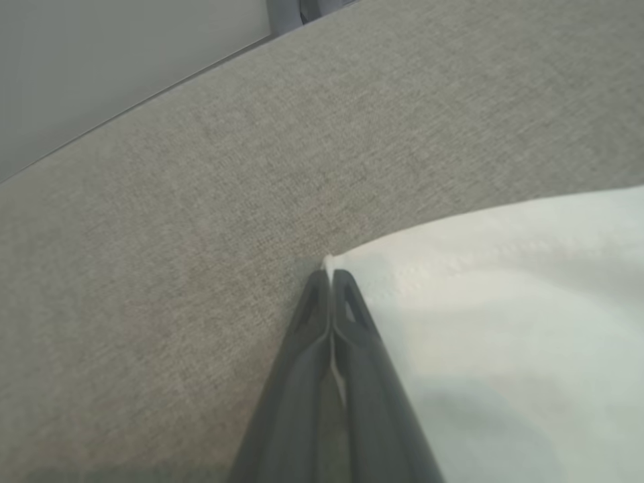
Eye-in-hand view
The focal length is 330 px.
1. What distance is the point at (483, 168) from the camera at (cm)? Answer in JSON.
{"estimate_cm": 10.9}
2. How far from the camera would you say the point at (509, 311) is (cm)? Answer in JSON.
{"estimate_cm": 9.3}
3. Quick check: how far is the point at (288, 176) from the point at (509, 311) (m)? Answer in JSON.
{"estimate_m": 0.080}
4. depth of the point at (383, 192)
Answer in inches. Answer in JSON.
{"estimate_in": 4.2}
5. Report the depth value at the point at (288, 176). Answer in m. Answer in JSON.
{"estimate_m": 0.110}
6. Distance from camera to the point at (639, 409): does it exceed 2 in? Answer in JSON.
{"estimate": true}
